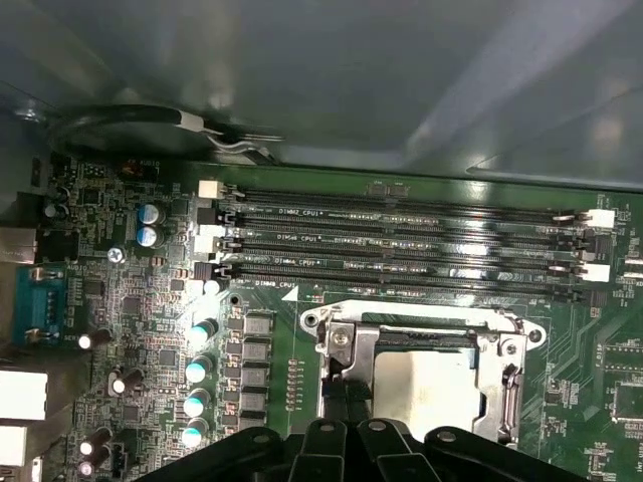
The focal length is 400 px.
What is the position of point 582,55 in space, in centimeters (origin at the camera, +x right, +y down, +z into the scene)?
(4.2, -3.1, 6.4)

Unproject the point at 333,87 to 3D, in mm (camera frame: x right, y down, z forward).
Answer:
(3, -37, 93)

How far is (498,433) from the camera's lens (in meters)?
0.16

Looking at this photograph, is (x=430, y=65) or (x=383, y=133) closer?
(x=430, y=65)

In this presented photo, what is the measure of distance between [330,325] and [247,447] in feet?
0.22

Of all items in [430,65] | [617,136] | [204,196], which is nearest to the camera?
[430,65]

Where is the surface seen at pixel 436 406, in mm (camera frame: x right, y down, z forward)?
(47, 65, 160)

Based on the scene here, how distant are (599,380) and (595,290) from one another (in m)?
0.05

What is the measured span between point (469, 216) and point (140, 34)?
135mm

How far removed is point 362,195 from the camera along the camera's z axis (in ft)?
0.54

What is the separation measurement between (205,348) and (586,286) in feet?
0.51

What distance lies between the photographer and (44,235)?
146mm

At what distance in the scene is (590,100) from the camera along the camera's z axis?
80mm

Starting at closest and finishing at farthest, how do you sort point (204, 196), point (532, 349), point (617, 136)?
point (617, 136) < point (204, 196) < point (532, 349)

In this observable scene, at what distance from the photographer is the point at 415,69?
0.08 metres

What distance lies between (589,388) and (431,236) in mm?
95

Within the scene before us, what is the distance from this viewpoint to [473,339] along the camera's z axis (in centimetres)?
16.3

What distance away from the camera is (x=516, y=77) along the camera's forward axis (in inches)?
2.93

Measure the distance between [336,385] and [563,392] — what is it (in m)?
0.10

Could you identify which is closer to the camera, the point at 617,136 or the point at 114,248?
the point at 617,136

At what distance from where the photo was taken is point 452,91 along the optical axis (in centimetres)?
8.7

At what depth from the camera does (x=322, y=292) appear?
0.17m
